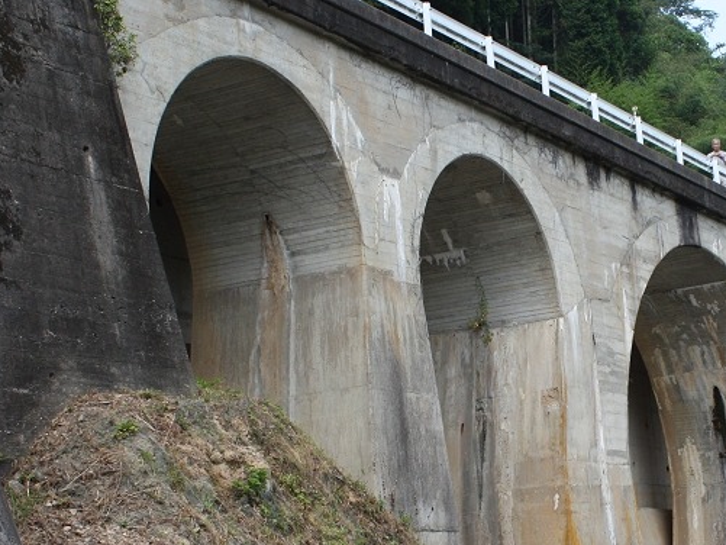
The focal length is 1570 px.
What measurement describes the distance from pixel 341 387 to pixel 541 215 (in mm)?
4597

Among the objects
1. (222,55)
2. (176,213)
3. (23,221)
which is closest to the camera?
(23,221)

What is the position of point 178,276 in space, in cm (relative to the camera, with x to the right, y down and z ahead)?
(-219, 5, 1899)

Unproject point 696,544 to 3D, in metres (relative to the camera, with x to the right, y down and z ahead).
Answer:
(5.51, 4.51, 25.51)

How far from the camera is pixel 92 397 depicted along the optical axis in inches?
460

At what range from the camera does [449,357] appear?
20.1m

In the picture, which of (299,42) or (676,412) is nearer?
(299,42)

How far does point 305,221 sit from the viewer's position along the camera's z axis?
16569 mm

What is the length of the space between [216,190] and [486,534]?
542cm

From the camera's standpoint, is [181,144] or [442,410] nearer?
[181,144]

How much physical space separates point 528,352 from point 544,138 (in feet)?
8.92

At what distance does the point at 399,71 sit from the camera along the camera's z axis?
1733cm

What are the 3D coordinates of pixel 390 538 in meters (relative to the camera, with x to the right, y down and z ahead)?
(0.25, 2.39, 14.05)

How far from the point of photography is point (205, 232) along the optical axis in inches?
680

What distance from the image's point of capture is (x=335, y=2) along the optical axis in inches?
642

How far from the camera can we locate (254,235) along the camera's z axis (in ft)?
55.4

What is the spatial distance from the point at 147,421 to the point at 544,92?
9.65 m

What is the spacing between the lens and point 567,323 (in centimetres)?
1946

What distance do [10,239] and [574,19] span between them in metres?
39.6

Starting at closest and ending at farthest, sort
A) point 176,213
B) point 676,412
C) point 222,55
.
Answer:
point 222,55
point 176,213
point 676,412

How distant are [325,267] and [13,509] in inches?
257

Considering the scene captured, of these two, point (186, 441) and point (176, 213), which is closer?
point (186, 441)

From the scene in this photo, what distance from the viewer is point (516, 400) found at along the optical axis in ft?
63.5
